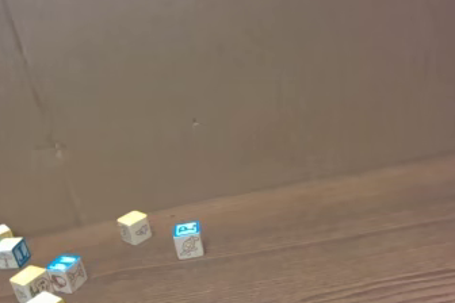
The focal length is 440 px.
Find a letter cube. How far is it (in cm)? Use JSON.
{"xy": [187, 231], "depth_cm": 48.5}
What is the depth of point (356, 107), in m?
0.572
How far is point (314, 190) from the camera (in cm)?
58.4
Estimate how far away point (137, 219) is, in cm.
54.9
